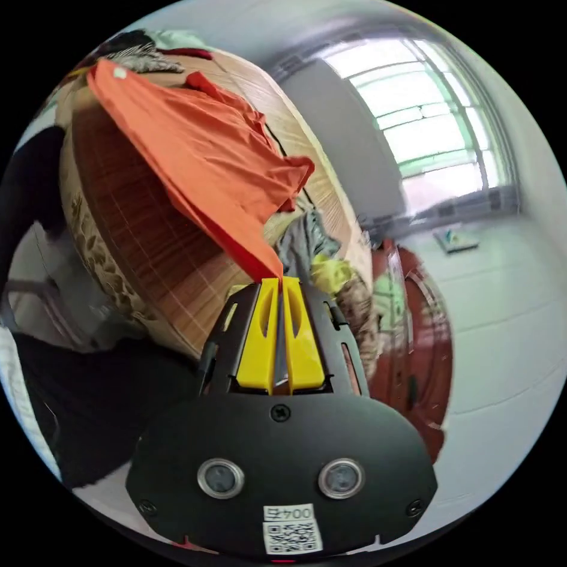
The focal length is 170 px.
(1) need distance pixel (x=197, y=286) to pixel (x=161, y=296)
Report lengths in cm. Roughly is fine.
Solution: Somewhere around 7 cm.
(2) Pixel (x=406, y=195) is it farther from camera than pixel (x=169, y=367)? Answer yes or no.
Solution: Yes
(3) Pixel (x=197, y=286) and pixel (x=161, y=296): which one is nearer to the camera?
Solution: Pixel (x=161, y=296) is nearer.
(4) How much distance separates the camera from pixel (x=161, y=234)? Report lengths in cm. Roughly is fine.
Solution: Somewhere near 24 cm.
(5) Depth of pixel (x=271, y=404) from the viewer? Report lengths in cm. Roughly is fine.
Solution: Approximately 5 cm.
